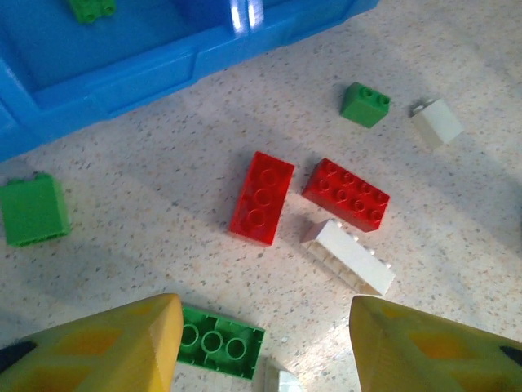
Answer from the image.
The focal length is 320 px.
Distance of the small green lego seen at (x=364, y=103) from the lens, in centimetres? 26 centimetres
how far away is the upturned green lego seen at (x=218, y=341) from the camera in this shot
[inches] 8 inches
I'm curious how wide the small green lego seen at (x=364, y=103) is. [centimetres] 4 centimetres
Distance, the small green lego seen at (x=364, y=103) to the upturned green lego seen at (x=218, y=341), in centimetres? 21 centimetres
